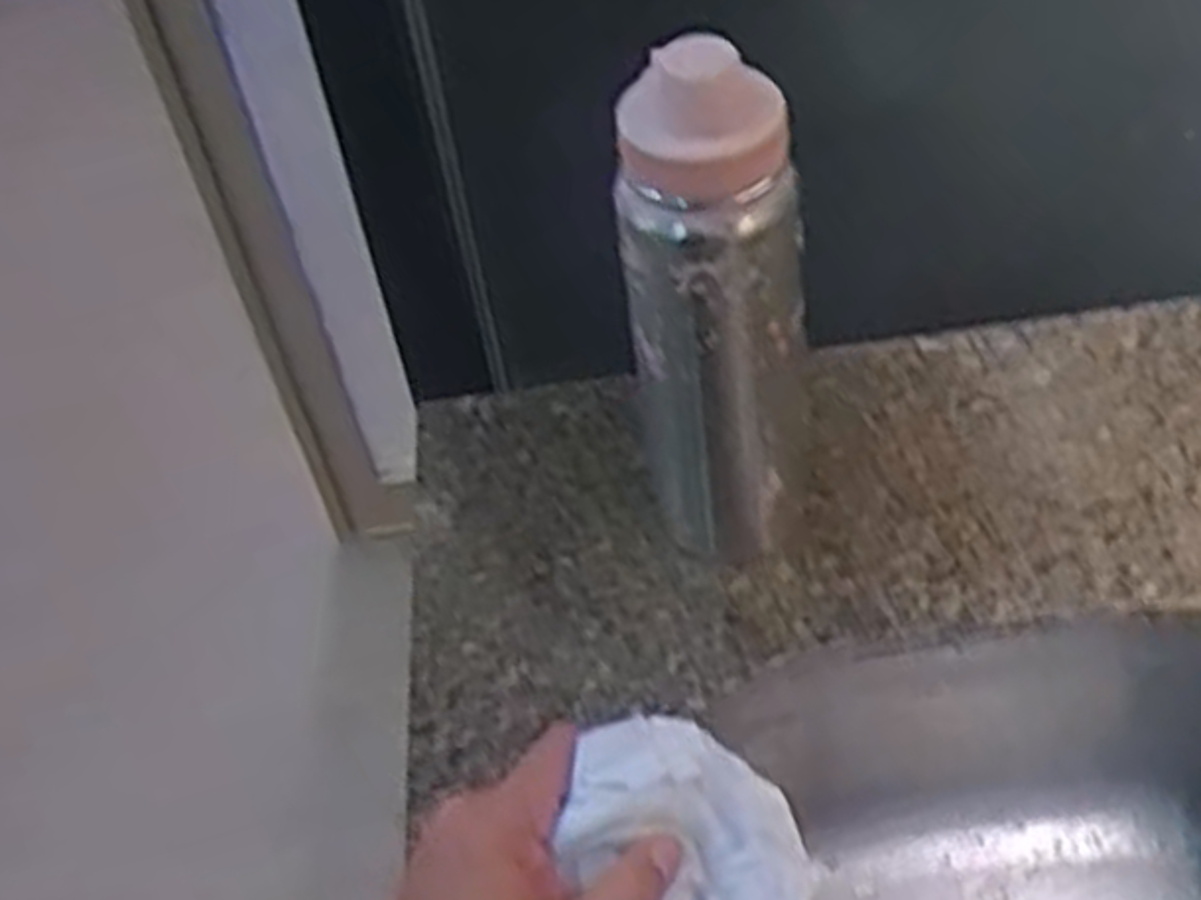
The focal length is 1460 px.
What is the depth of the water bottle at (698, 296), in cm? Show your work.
Edge pixels: (688, 32), (745, 558)
True size ≈ 24.1 cm
Apparent size = √((745 − 688)² + (558 − 32)²) = 529 px
Distance = focal length × true size / apparent size = 1460 × 24.1 / 529 = 66.5 cm
